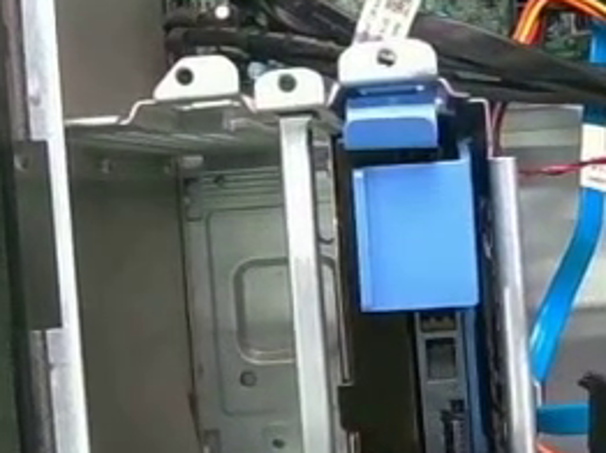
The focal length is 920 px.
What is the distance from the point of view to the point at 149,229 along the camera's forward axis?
284 millimetres

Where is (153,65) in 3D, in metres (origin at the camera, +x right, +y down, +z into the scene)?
(-0.044, -0.049, 0.283)

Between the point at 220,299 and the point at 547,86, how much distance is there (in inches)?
5.53

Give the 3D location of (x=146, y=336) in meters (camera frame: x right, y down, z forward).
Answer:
(-0.043, 0.031, 0.269)

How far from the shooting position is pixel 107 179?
0.807 feet

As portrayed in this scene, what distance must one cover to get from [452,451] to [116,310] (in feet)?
0.35

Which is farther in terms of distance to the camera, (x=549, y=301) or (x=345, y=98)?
(x=549, y=301)

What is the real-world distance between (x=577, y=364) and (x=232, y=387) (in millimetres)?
120

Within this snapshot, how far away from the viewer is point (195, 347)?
0.33 metres

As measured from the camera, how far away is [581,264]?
0.24 meters

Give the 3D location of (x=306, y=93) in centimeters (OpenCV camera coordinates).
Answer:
(0.1, -2.3, 16.3)

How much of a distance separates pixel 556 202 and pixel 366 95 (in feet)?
0.55

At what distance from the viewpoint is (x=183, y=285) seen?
0.32 metres

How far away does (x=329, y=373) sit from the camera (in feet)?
0.56

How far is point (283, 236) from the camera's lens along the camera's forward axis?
31.9 cm

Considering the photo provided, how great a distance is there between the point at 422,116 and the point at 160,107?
0.05 m

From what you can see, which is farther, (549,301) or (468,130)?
(549,301)

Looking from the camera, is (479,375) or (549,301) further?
(549,301)

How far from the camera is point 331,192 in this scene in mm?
168

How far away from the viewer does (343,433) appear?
0.562ft

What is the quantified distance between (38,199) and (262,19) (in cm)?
12.3
